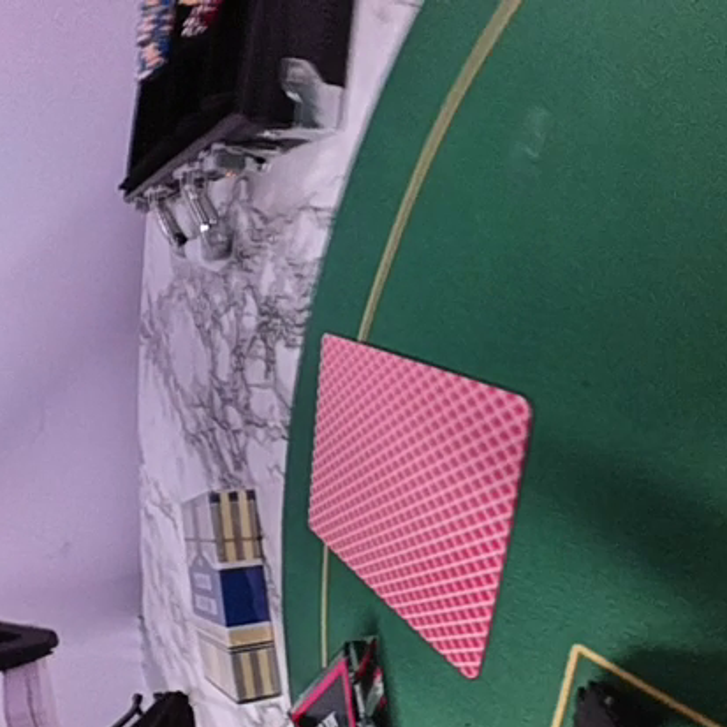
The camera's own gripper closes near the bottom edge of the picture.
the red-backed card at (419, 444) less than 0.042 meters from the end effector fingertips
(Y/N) N
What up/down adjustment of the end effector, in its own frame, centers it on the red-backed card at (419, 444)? up by 0.021 meters
